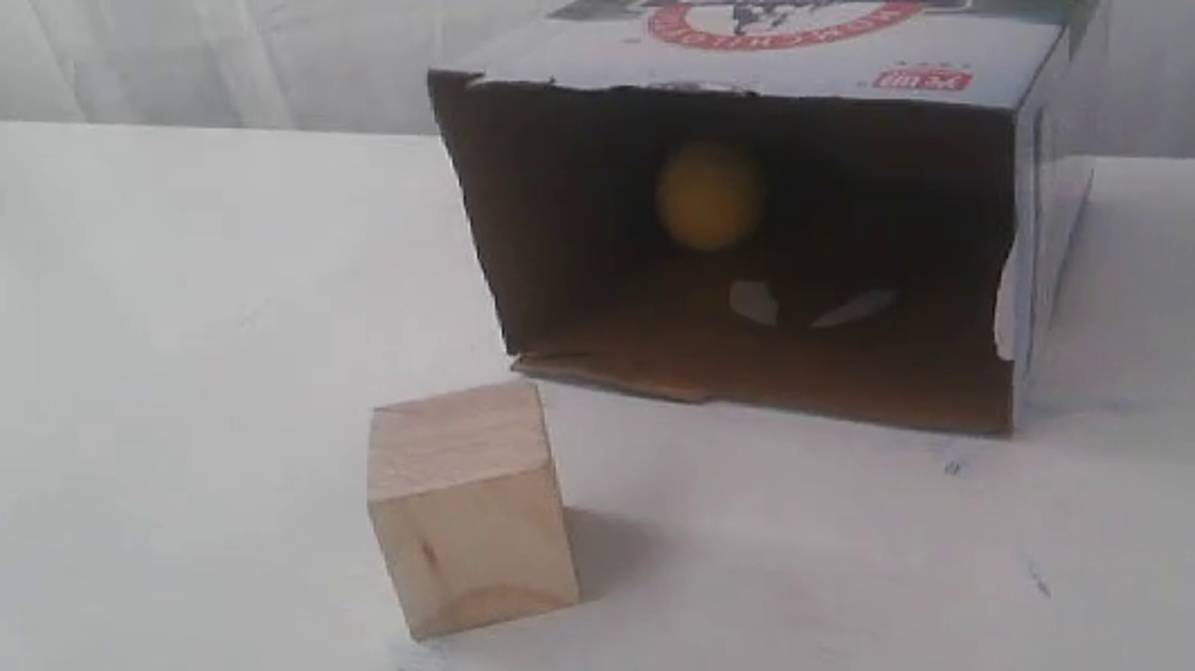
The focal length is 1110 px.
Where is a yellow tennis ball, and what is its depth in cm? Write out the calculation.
Position in the image: (712, 190)
Endpoints: (711, 142), (711, 251)
Span in the image = 251 - 142 = 109 px
Real span ≈ 5.5 cm
Depth = focal length · real span / span in the image = 1110 · 5.5 / 109 = 56.0 cm
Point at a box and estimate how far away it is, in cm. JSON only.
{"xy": [912, 122], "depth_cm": 38.4}
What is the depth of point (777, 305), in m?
0.540
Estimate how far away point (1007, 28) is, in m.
0.417
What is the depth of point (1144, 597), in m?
0.359
